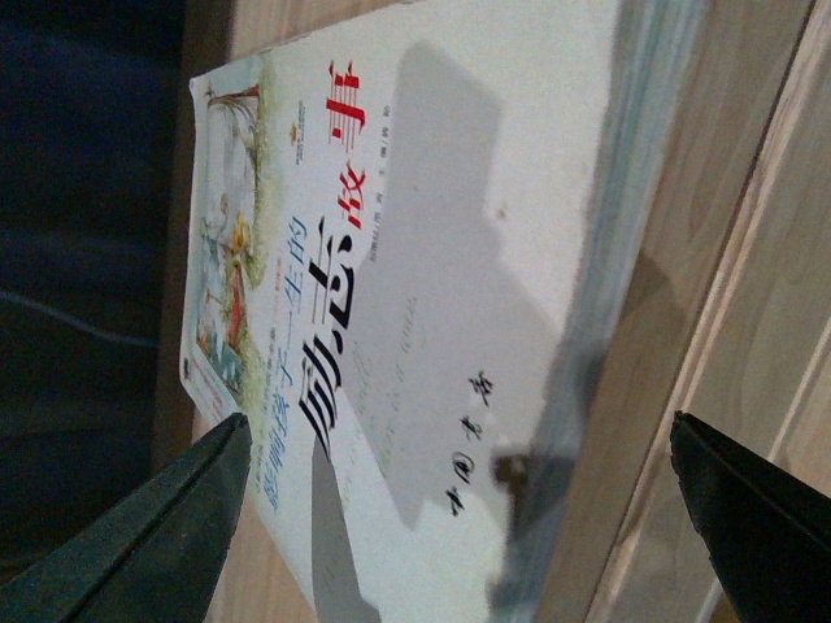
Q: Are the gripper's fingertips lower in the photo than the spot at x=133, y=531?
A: no
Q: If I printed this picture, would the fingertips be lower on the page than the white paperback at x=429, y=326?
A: yes
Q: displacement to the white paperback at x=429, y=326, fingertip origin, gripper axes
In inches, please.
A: 0.2 inches to the left, 0.9 inches up and 0.1 inches forward
